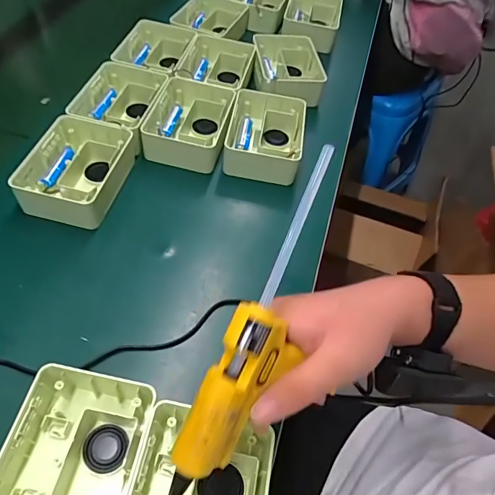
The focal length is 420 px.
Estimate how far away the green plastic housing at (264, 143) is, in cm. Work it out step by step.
Opposite edges: (274, 94), (258, 181)
Physical size ~ 13.0 cm
Size in the image = sqrt((274 - 258)**2 + (181 - 94)**2) = 88 px
Depth = focal length * physical size / size in the image = 420 * 13.0 / 88 = 62.0 cm
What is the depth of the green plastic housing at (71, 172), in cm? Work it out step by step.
Opposite edges: (100, 121), (44, 219)
Physical size ~ 14.3 cm
Size in the image = sqrt((100 - 44)**2 + (219 - 121)**2) = 113 px
Depth = focal length * physical size / size in the image = 420 * 14.3 / 113 = 53.2 cm
